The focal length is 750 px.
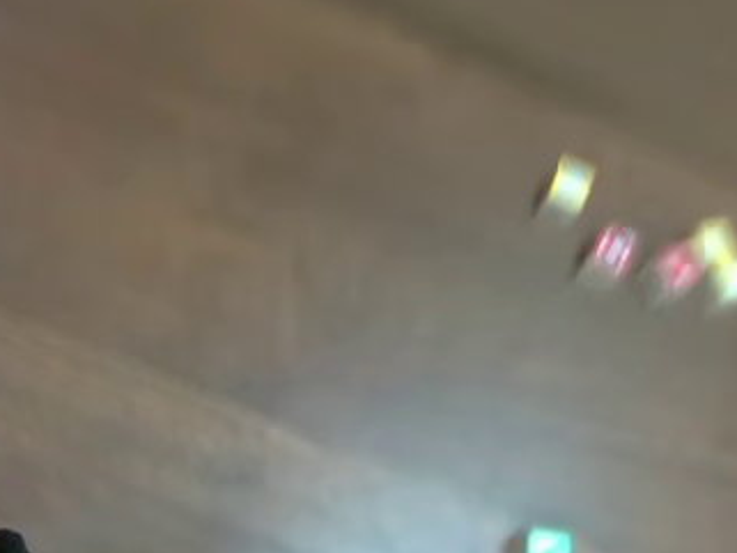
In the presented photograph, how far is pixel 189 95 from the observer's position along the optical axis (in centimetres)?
59.9

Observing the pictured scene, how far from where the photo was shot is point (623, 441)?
53.2 cm

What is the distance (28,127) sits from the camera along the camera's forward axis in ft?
1.852

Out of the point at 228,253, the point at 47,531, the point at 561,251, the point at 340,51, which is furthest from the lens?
the point at 340,51

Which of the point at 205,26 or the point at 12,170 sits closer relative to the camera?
the point at 12,170

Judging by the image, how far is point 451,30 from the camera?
2.173 ft

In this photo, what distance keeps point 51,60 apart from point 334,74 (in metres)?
0.217

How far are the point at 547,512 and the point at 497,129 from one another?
0.317 meters

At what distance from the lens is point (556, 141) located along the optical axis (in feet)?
2.096

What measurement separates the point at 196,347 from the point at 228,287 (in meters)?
0.049

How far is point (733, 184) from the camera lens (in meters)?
0.652

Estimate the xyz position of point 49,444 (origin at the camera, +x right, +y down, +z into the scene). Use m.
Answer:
(-0.198, 0.105, 0.473)

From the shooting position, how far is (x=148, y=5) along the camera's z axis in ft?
2.066

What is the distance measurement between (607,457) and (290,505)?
22.8 centimetres

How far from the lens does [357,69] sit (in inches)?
25.04

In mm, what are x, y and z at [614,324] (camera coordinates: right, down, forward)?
(193, 38, 573)

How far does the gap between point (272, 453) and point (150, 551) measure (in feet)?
0.308

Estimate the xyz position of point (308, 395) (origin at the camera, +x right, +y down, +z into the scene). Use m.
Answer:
(-0.040, 0.082, 0.511)

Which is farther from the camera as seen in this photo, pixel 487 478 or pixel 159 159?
pixel 159 159

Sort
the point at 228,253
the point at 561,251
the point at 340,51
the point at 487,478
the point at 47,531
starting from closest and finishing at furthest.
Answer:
the point at 47,531, the point at 487,478, the point at 228,253, the point at 561,251, the point at 340,51

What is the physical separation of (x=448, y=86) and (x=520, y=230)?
0.478 ft

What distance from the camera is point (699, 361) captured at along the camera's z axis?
57.0 cm

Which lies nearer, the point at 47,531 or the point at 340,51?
the point at 47,531
